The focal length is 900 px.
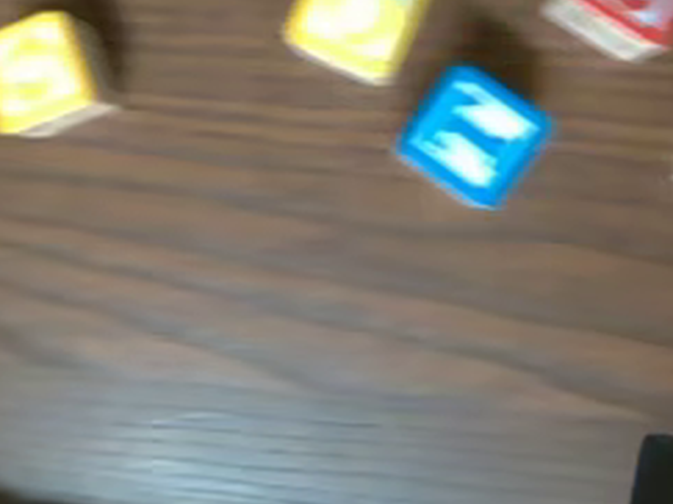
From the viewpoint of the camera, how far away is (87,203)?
11.39 inches

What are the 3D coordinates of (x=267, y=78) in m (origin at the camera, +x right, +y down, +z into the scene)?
(-0.023, -0.055, 0.284)

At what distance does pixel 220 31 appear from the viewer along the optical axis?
0.928 feet

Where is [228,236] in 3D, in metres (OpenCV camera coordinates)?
(-0.035, -0.005, 0.288)

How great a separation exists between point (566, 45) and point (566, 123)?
0.023 metres

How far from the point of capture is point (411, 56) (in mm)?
281

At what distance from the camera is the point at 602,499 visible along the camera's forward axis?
0.953 feet

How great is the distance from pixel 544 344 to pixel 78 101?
159 millimetres

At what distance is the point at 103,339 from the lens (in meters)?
0.293

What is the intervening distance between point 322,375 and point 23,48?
137 mm

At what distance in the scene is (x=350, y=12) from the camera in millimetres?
251

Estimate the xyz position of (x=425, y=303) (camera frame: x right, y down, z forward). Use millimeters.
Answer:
(27, 16, 288)

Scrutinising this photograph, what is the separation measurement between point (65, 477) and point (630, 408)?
0.182 metres

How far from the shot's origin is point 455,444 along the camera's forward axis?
0.955 feet

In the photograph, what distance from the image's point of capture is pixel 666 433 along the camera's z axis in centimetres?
28.8

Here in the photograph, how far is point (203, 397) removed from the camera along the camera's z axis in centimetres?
29.3

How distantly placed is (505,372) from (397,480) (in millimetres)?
48

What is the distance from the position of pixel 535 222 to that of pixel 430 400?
6.4cm
